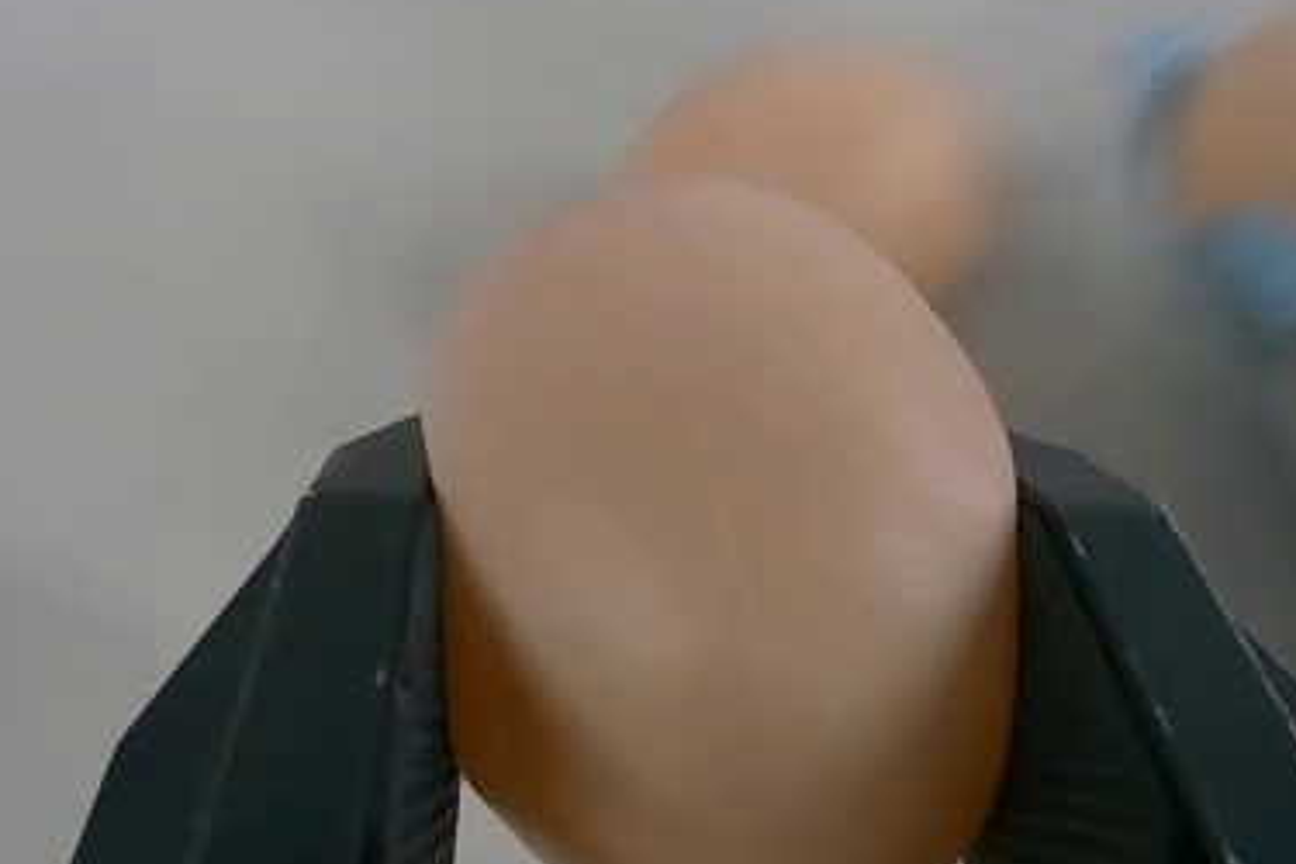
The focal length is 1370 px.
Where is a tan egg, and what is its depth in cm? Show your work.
Location: (724, 454)
Edge pixels: (449, 586), (1014, 539)
Size in the image = sqrt((1014 - 449)^2 + (586 - 539)^2) = 567 px
Real size: about 3.2 cm
Depth = focal length * real size / size in the image = 1370 * 3.2 / 567 = 7.7 cm
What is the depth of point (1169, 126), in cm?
18.4
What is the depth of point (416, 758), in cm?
6.9
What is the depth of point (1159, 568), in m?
0.07
